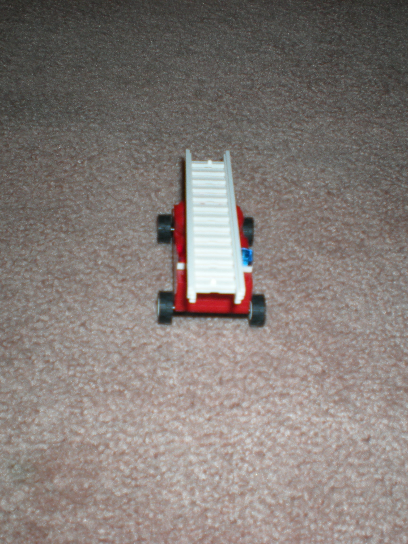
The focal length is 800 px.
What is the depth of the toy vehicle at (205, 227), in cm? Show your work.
Edges: (226, 151), (225, 315)
Real span ≈ 7.4 cm
Span in the image = √((226 − 225)² + (315 − 151)²) = 164 px
Depth = focal length × real span ÷ span in the image = 800 × 7.4 ÷ 164 = 36.1 cm
